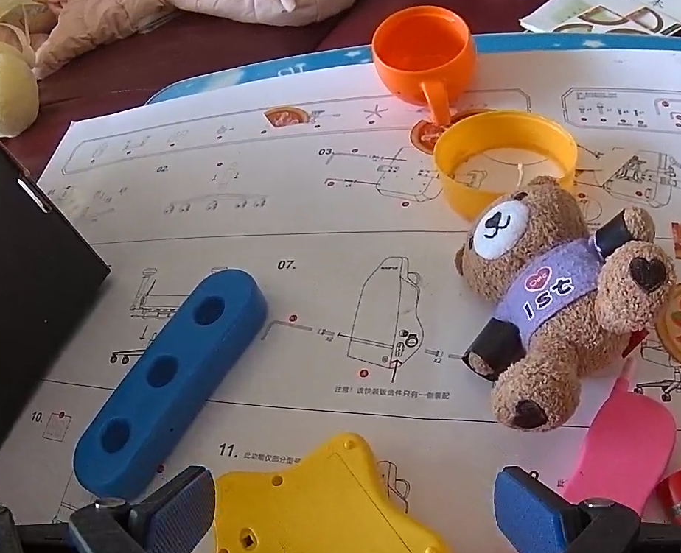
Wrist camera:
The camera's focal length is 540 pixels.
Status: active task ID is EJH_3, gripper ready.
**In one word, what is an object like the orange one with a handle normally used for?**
Drinking

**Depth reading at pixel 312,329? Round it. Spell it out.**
eleven inches

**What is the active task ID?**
EJH_3

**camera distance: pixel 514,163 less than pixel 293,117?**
yes

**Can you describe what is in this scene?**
A small teddy bear in a purple shirt lies among colourful plastic items, including an orange cup, a yellow round container, a yellow star shape and a blue piece with three holes. They rest on a large white sheet printed with assembly diagrams. Two gripper fingers with blue pads show at the bottom.

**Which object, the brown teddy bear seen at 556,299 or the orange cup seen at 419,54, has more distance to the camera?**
the orange cup

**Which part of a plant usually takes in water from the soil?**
The roots

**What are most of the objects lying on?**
A large printed instruction sheet

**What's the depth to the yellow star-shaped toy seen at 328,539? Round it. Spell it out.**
seven inches

